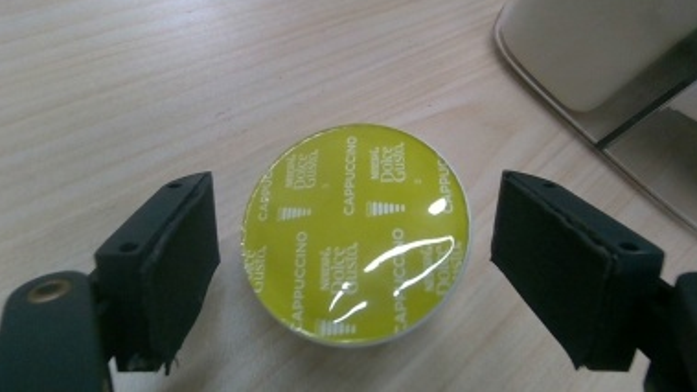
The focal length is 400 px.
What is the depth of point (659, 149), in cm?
17.7
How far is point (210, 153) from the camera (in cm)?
13.8
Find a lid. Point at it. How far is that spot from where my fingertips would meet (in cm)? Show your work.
Where the fingertips would meet: at (350, 197), depth ~ 11.4 cm
Lid: at (355, 245), depth ~ 8.9 cm
Forward = object depth - fingertip depth = 8.9 - 11.4 = -2.5 cm
Right of the fingertips ~ -0.1 cm
Down from the fingertips ~ 0.9 cm
Straight-line distance = sqrt(forward**2 + right**2 + down**2) = sqrt((-2.5)**2 + (-0.1)**2 + 0.9**2) = 2.7 cm
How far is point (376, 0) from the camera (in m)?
0.198
